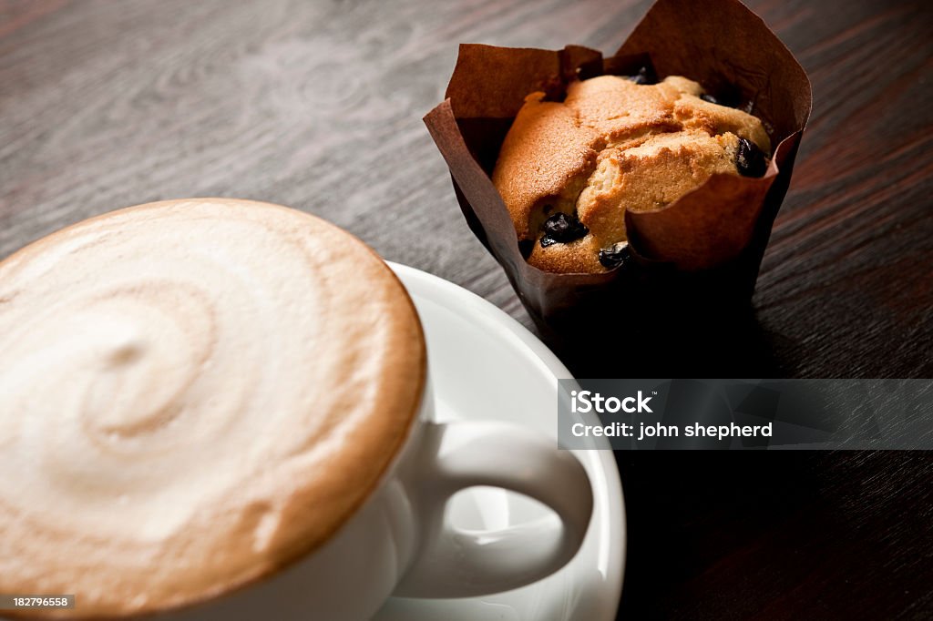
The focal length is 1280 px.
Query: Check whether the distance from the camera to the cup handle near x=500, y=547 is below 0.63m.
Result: yes
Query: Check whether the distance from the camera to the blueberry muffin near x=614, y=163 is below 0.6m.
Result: yes
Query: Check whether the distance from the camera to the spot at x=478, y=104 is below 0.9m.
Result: yes
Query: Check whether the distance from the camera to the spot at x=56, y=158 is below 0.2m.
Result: no
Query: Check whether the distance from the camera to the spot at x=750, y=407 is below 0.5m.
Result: yes
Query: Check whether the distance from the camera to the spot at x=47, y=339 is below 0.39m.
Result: yes
